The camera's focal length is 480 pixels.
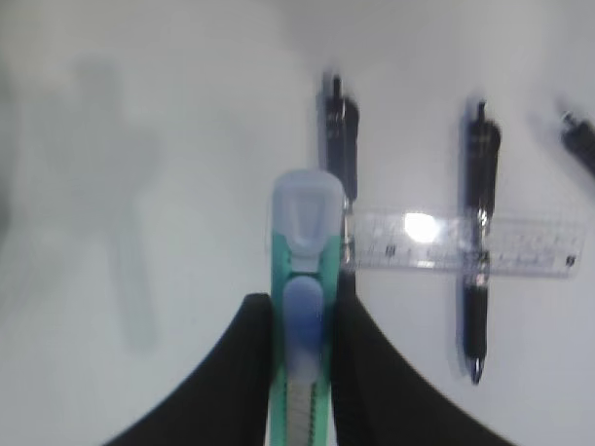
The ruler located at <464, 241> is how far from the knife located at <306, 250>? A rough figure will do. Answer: 18 cm
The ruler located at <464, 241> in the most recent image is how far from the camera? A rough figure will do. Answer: 26 cm
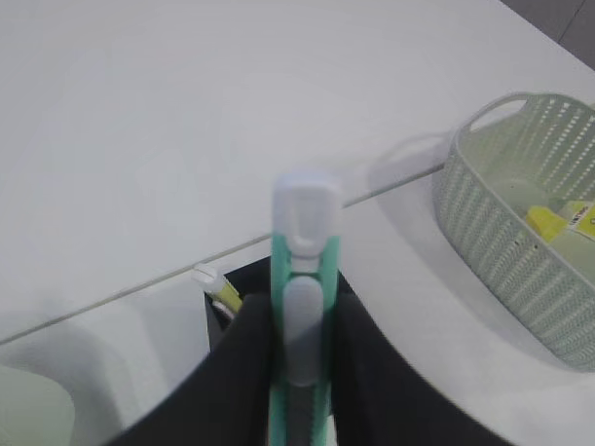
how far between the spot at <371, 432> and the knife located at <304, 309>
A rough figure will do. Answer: 4 cm
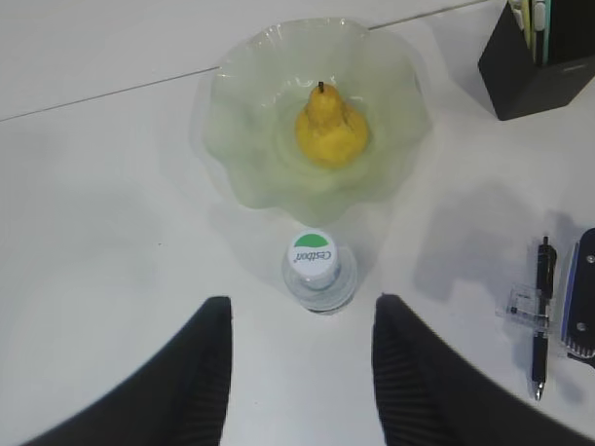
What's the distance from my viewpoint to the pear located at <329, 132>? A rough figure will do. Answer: 45 cm
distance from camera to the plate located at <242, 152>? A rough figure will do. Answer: 49 cm
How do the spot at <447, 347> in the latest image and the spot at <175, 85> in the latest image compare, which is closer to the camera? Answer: The spot at <447, 347> in the latest image
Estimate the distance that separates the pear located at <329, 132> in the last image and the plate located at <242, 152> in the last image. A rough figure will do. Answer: 10 cm
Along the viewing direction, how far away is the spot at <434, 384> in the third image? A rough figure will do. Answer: 8 cm
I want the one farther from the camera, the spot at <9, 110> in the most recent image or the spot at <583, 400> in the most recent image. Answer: The spot at <9, 110> in the most recent image
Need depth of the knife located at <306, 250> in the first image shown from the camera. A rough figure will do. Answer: 10 cm
